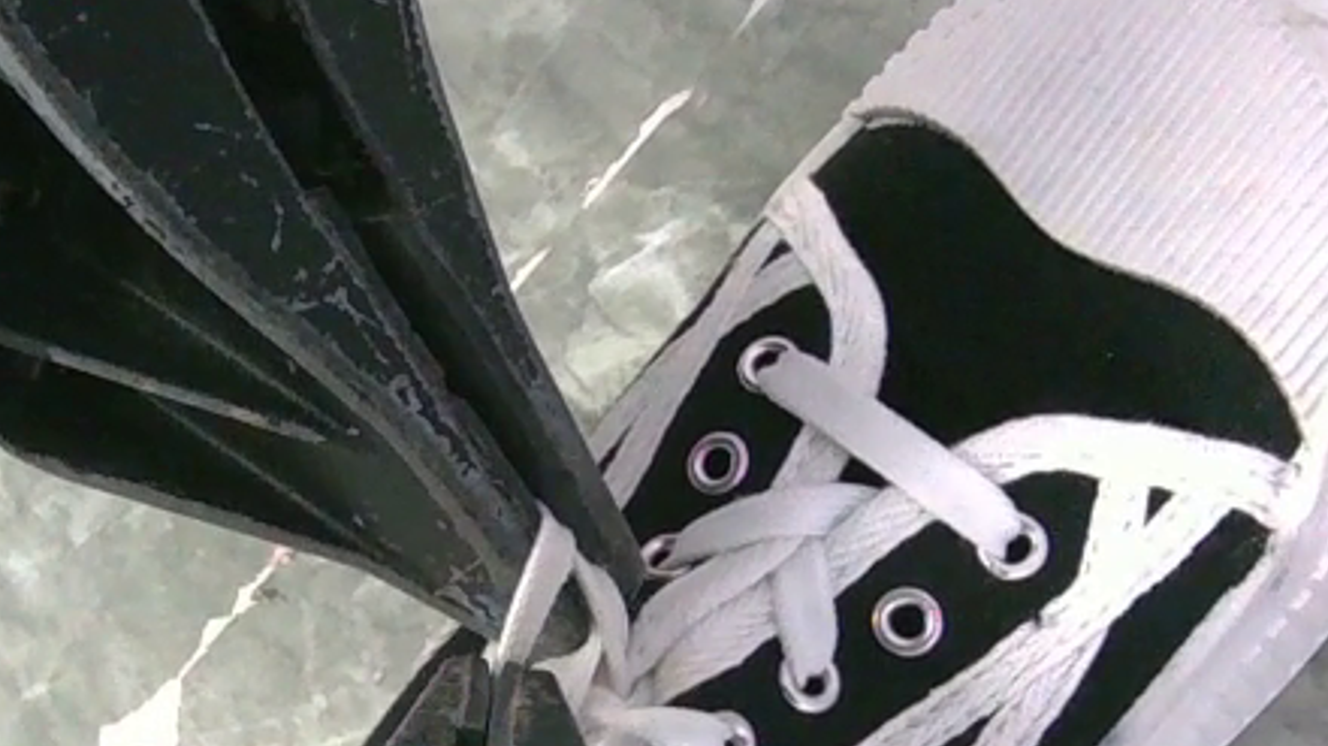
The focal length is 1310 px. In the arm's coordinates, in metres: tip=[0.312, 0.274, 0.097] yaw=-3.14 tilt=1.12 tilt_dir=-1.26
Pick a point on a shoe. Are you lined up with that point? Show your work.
Shoe: at (1024, 439)
Spot straight below the gripper: (806, 711)
Offset right in the image ≈ 0.049 m
Offset up in the image ≈ 0.032 m
Image right, in the arm's axes = (cos(yaw), sin(yaw)) = (cos(-3.14), sin(-3.14)) = (-1.000, -0.002)
Image up, in the arm's axes = (-sin(yaw), cos(yaw)) = (0.002, -1.000)
Move = offset right × image right + offset up × image up = 0.049 × (-1.000, -0.002) + 0.032 × (0.002, -1.000) = (-0.049, -0.032) m
New position = tip + move = (0.312, 0.274) + (-0.049, -0.032) = (0.263, 0.242) m
Length of the move = √((-0.049)² + (-0.032)²) = 0.059 m
Lined up (within 0.02 m)? 0.059 ≥ 0.02, so no
